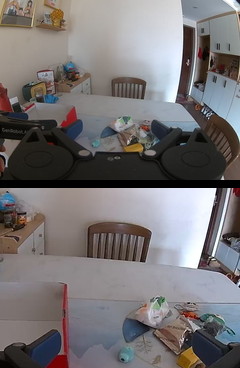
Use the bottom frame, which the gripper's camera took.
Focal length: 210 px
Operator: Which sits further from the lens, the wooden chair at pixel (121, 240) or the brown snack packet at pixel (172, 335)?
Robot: the wooden chair
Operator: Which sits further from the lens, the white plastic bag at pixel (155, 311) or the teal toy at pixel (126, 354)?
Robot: the white plastic bag
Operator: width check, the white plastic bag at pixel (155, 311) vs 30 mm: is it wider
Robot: yes
